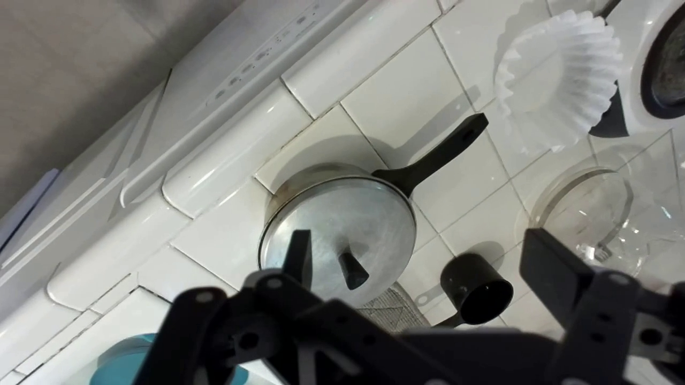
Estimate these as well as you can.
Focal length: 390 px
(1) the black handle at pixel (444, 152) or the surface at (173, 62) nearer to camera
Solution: The black handle at pixel (444, 152)
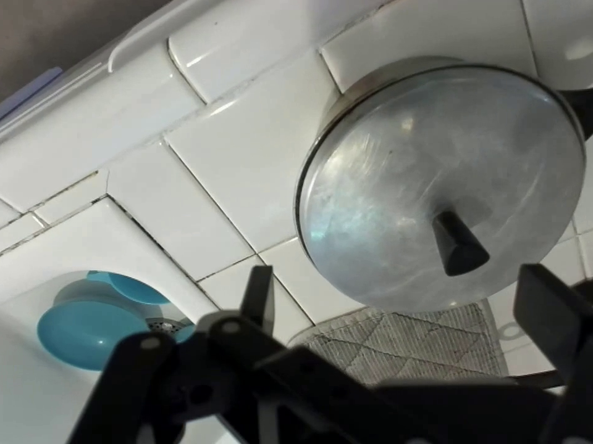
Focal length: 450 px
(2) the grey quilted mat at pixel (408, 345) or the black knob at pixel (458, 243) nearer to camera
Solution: The black knob
